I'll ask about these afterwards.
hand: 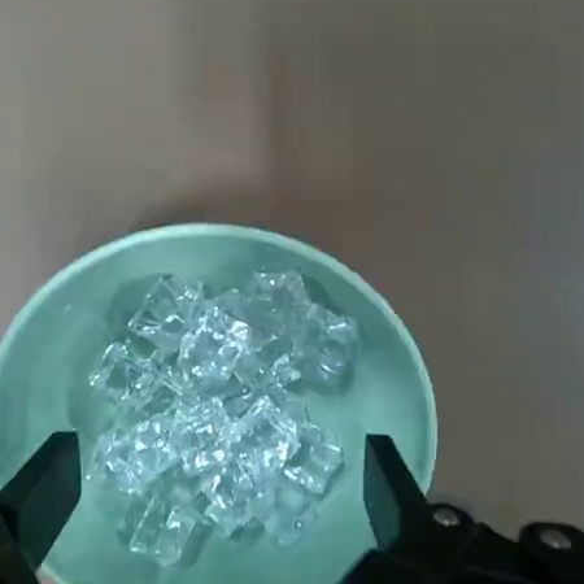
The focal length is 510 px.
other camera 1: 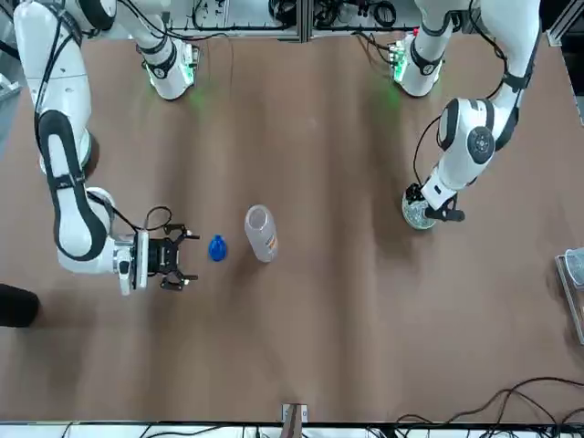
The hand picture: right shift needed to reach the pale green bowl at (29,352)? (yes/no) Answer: No.
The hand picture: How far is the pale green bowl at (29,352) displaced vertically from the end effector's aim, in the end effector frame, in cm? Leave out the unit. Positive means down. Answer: -2.9
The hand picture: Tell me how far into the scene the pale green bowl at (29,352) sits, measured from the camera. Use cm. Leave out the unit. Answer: 15.0
